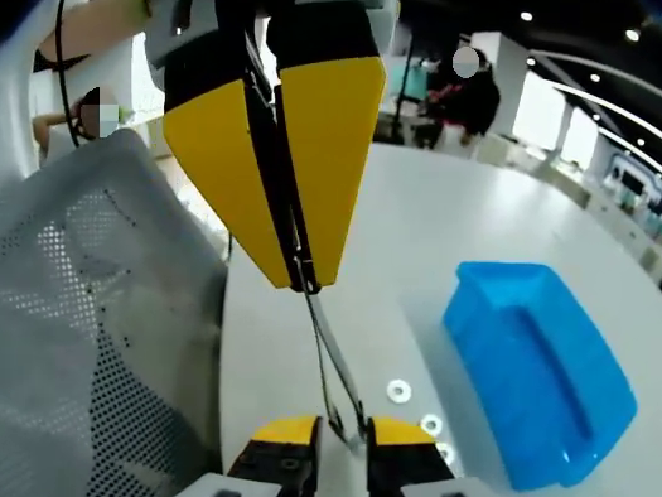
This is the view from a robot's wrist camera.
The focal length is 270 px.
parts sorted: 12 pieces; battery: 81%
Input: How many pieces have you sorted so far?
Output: I have sorted 12 pieces so far.
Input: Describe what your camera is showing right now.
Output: Yellow-and-black grippers hold metal tweezers over a white table with small rings, a blue bin and a grey perforated container, with people in the background.
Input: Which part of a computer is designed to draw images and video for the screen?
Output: The graphics card, or GPU
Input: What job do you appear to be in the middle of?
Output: I seem to be handling a pair of metal tweezers, probably to pick up the small rings on the table.
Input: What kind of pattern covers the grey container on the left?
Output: Rows of small holes
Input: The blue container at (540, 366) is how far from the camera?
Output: roughly 161 mm
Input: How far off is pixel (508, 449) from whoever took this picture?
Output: roughly 101 mm
